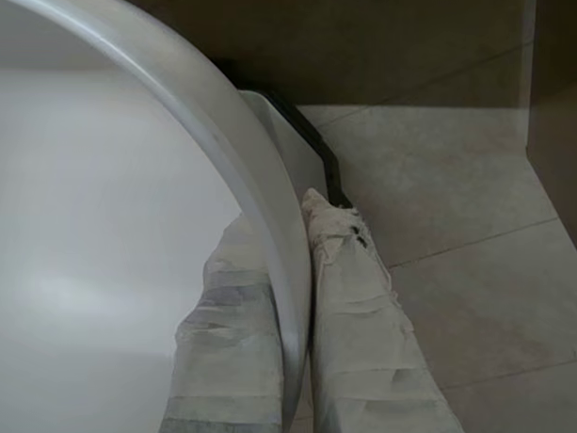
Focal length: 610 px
[request] Camera-to-point at (410,204) range? Report lengths in centimetres.
[reply] The depth is 121.5 centimeters.
[request] At what distance from the camera does the point at (404,30) appear? Report lengths in centimetres.
[reply] Its depth is about 109.3 centimeters.
[request] Compute the depth of the point at (532,133) in camera coordinates. Report lengths in centimetres.
[reply] 103.3 centimeters from the camera.
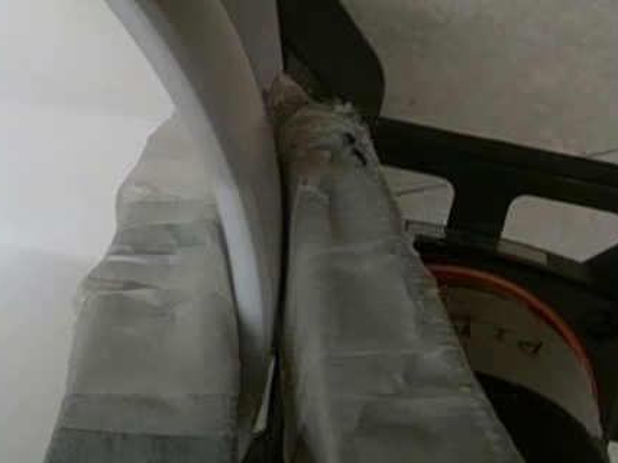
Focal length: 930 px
[request] Camera-to-point at (390,77) range? Report lengths in centimetres.
[reply] The depth is 74.0 centimeters.
[request] At what distance from the camera does the point at (511,391) appear? Report lengths in centimetres.
[reply] Its depth is about 23.1 centimeters.
[request] Compute the depth of the point at (385,52) in camera coordinates. Report lengths in centimetres.
[reply] 72.8 centimeters from the camera.
